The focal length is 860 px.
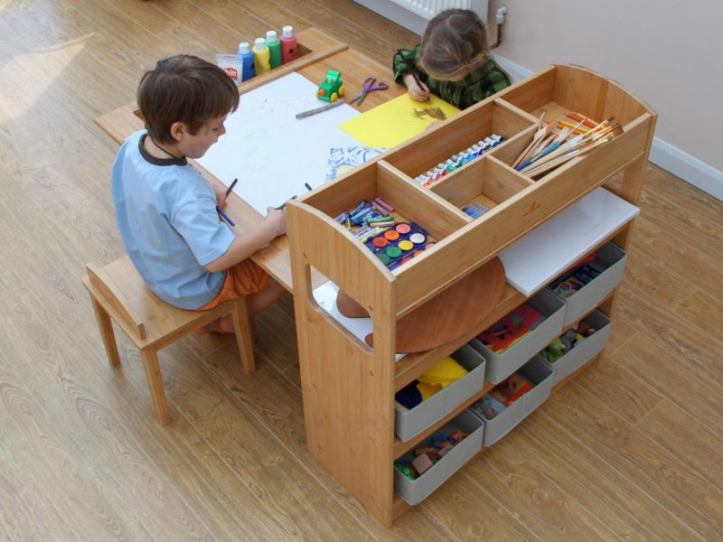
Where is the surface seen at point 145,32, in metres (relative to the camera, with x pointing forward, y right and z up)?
(4.10, -1.03, 1.14)

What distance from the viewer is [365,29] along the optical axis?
4.10 metres

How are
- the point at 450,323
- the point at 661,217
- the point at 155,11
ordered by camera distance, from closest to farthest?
the point at 450,323 < the point at 661,217 < the point at 155,11

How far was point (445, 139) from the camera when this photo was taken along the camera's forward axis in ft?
6.77

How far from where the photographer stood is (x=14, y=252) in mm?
2986

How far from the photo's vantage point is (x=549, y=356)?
97.5 inches

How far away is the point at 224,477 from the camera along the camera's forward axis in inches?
93.2

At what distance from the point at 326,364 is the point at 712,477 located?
1.16 meters

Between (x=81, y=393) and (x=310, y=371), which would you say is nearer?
(x=310, y=371)

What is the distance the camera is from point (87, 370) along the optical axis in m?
2.63

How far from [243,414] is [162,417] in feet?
0.77

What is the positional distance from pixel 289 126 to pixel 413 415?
36.4 inches

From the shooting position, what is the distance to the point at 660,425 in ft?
8.16

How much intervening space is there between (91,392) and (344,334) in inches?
41.8

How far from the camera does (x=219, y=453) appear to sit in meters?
2.43

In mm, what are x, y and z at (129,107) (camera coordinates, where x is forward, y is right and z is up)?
(2500, -675, 475)

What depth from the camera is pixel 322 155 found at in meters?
2.32

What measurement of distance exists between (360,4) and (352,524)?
282 cm

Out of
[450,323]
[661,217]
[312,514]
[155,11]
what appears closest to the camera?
[450,323]

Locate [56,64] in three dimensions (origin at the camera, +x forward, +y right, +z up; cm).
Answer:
(388, -138, 93)

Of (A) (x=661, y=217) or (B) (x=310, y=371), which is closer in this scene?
(B) (x=310, y=371)

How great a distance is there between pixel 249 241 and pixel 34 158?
1.73m

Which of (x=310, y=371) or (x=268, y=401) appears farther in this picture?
(x=268, y=401)
